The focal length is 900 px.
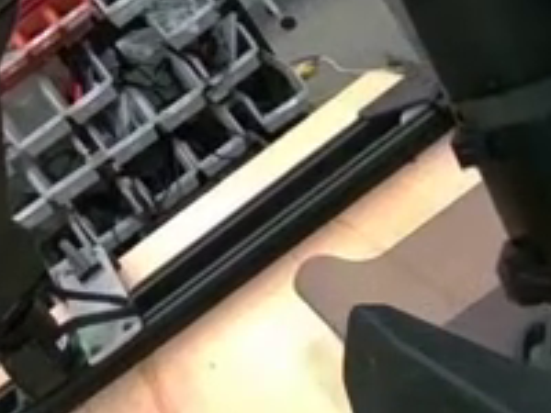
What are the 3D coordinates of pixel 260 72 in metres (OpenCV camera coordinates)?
(-0.049, -0.343, 2.343)

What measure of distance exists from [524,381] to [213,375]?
0.532 metres

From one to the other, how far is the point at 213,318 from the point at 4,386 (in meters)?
0.189

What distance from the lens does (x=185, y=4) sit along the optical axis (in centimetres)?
220.1

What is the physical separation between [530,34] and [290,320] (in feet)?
1.199

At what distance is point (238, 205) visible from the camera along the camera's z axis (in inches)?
30.75

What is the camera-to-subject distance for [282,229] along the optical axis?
0.688m

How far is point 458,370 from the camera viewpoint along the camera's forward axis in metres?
0.091

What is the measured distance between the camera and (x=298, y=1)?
13.105 feet

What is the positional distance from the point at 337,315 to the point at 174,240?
347mm

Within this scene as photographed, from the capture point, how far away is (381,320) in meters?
0.104

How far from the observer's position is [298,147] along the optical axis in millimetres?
802

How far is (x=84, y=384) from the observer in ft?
2.179

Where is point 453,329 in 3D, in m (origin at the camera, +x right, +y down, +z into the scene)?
(0.090, 0.065, 0.517)

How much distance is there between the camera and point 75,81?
2.198 m

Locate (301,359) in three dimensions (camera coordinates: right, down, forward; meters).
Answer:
(0.013, 0.095, 0.575)
